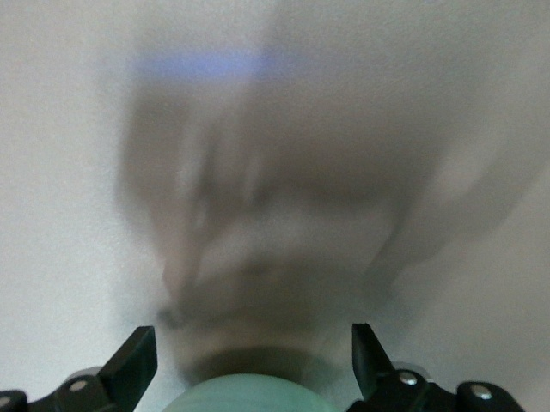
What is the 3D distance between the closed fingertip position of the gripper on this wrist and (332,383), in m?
0.067

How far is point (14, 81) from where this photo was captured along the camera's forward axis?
10.8 cm

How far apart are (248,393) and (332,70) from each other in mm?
143

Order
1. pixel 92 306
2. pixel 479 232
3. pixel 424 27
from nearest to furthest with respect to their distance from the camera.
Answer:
pixel 424 27 < pixel 479 232 < pixel 92 306

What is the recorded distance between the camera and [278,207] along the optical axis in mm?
132

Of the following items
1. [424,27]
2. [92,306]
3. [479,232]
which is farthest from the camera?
[92,306]

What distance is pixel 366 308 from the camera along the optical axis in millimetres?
162

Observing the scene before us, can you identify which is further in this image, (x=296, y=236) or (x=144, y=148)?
(x=296, y=236)

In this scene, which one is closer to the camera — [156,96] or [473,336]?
[156,96]

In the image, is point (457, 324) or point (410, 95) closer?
point (410, 95)

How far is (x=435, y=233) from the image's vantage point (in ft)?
0.459

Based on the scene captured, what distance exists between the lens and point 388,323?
16.7cm

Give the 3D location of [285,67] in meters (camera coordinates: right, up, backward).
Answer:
(0.003, 0.045, -0.106)

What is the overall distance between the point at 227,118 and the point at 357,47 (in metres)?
0.048

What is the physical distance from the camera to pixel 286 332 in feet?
0.555

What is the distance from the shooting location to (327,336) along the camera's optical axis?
0.563 feet

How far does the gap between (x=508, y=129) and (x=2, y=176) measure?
187mm

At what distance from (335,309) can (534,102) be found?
11.5 cm

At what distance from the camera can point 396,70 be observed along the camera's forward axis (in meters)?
0.107

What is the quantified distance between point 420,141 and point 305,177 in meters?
0.043

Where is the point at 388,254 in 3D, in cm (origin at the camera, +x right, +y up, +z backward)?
(4.8, -2.1, -14.5)

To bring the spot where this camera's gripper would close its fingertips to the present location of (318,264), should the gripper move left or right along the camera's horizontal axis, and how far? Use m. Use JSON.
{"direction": "right", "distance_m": 0.029}

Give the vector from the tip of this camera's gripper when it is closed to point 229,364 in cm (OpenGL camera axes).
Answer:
(-1.5, -2.7, -1.8)

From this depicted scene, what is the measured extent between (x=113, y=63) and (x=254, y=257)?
0.293 ft

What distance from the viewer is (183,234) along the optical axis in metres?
0.139

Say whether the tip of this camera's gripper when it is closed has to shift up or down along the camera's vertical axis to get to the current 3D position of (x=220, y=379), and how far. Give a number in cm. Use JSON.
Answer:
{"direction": "down", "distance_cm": 2.7}

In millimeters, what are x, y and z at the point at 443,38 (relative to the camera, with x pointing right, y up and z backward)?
(52, 53, -102)
